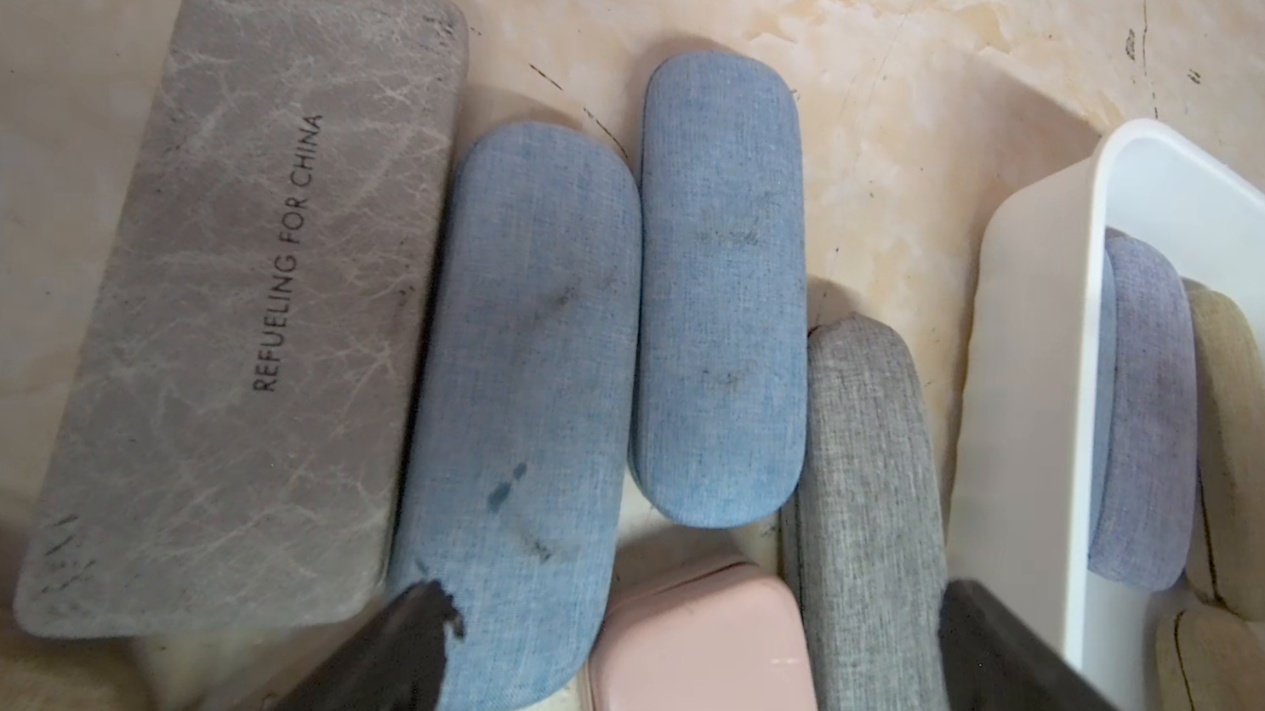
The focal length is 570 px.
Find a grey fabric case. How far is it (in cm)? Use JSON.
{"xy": [870, 536], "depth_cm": 19.4}
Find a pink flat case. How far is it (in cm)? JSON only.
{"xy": [704, 696], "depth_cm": 17.0}
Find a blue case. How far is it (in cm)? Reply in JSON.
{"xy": [517, 404], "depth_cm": 15.5}
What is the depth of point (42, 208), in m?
0.147
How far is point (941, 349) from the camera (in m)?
0.268
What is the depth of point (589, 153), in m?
0.182
